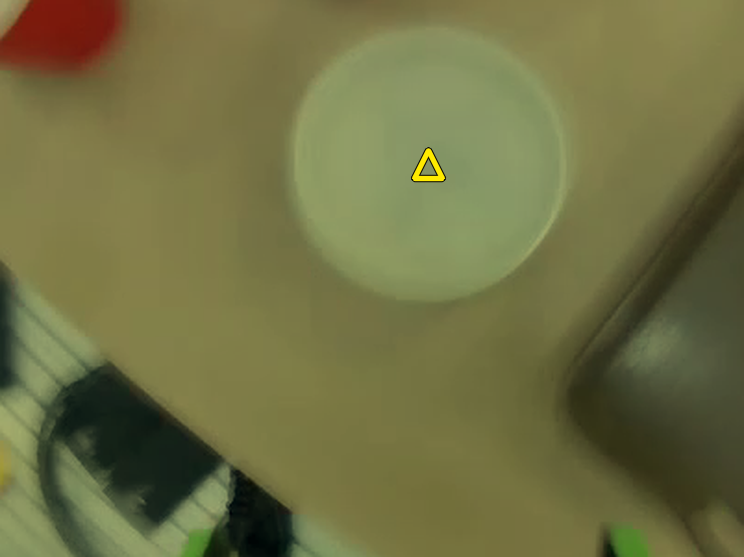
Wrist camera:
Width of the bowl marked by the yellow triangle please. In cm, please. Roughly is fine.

13 centimeters.

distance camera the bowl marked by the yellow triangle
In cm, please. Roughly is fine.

31 centimeters.

